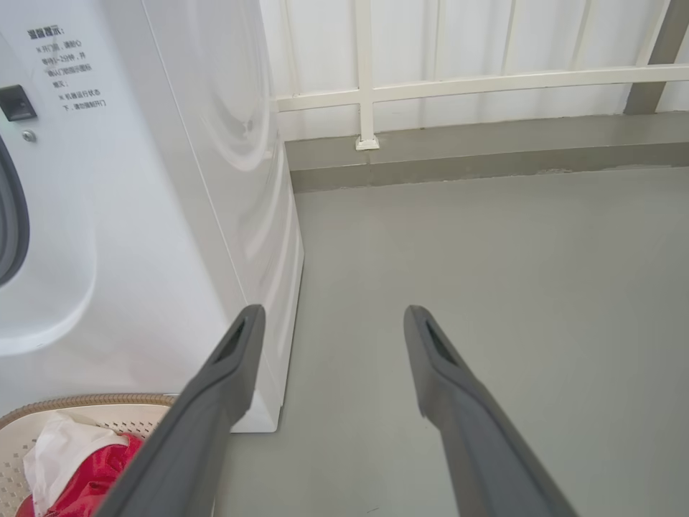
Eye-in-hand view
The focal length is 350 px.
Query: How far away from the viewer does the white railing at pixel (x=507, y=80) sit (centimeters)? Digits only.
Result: 95
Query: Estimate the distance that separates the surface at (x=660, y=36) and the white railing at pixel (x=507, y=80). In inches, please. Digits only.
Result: 15
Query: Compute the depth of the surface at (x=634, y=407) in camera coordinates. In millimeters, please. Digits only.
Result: 470
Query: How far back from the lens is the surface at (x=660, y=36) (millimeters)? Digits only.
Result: 903
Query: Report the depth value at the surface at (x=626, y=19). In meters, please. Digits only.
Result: 0.89
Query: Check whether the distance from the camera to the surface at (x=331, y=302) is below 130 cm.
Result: yes
